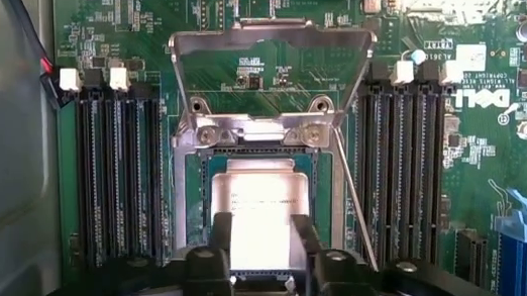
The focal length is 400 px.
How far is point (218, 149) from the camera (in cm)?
17.5
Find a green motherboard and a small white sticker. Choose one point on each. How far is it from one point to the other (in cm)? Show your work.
Green motherboard: at (454, 8), depth ≈ 17.5 cm
Small white sticker: at (469, 56), depth ≈ 17.6 cm
Difference across the image ≈ 2.2 cm
Depth difference = 17.6 - 17.5 = 0.1 cm
Total distance = √(difference across the image² + depth difference²) = √(2.2² + 0.1²) = 2.2 cm
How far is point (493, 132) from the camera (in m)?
0.179
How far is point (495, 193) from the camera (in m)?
0.181
